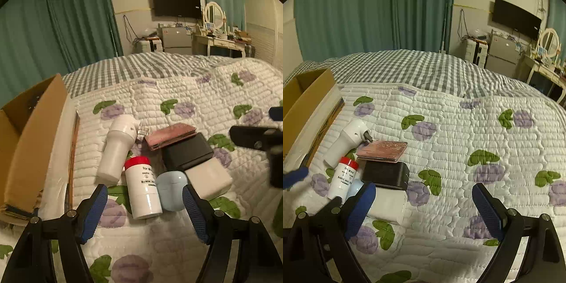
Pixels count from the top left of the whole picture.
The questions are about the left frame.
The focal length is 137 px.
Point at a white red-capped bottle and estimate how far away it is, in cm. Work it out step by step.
Location: (144, 188)
Endpoints: (127, 189), (155, 184)
Size in the image = sqrt((155 - 127)**2 + (189 - 184)**2) = 28 px
Real size ~ 3.4 cm
Depth = focal length * real size / size in the image = 137 * 3.4 / 28 = 16.6 cm
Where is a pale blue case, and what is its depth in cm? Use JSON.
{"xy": [172, 190], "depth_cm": 15.0}
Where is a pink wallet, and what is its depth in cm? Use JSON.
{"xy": [171, 136], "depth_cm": 18.1}
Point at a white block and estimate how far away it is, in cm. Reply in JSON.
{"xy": [208, 179], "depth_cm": 15.4}
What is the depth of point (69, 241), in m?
0.05
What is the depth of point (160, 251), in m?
0.12
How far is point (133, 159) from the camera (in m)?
0.17
